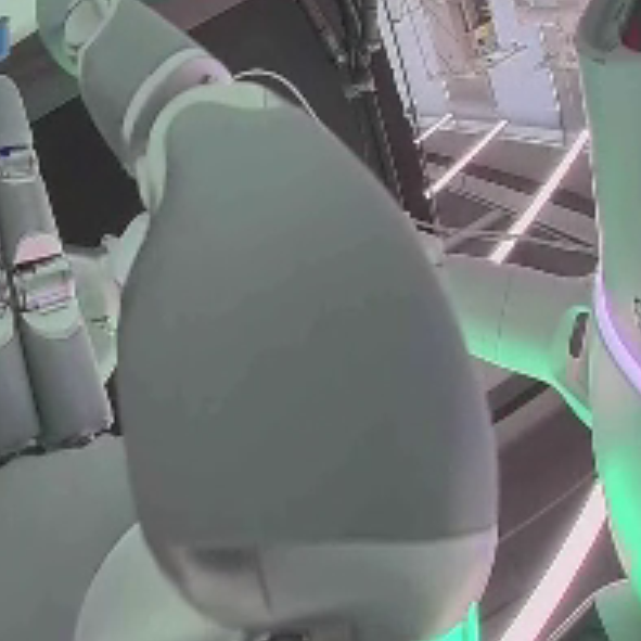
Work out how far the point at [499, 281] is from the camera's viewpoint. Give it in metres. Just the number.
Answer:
0.51
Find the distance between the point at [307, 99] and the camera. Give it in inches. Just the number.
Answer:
28
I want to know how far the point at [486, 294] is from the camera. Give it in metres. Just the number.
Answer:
0.51
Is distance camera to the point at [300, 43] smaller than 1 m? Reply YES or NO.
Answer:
YES
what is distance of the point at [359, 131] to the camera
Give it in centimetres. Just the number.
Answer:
76
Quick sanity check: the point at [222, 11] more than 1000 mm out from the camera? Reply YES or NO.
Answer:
NO
